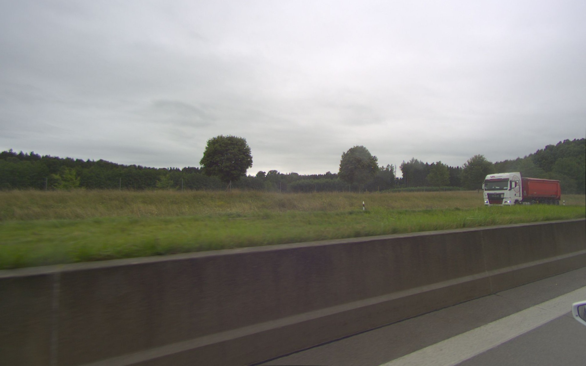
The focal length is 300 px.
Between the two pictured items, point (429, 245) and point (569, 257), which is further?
point (569, 257)

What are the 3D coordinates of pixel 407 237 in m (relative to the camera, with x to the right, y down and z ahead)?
(1.48, 0.66, 3.95)

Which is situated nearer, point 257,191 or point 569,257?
point 569,257

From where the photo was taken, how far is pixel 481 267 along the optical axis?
4.42 m

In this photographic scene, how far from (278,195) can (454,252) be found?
2769cm

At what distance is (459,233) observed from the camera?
4.35 metres

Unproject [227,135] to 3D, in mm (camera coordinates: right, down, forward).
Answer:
(-8999, -6344, 40062)

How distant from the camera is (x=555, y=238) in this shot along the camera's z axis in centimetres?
580

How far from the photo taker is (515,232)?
5.30 meters

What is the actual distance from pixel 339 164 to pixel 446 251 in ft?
152

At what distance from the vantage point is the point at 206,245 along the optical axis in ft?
9.09

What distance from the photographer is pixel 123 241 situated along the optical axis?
286cm

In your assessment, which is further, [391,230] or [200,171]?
[200,171]

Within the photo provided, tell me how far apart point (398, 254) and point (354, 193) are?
115 feet

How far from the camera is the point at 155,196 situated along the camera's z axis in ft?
83.8

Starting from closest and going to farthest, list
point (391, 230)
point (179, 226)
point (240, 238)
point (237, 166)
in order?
point (240, 238), point (391, 230), point (179, 226), point (237, 166)

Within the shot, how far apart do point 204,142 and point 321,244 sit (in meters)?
37.8

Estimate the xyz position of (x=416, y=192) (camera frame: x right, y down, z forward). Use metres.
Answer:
(17.83, 1.09, 44.17)

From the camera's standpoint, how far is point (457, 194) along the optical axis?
48.0 metres

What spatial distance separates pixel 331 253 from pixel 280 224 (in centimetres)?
175

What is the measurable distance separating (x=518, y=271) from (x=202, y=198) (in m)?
25.2

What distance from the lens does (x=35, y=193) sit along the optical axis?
70.9 ft

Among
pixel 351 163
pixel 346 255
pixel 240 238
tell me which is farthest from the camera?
pixel 351 163
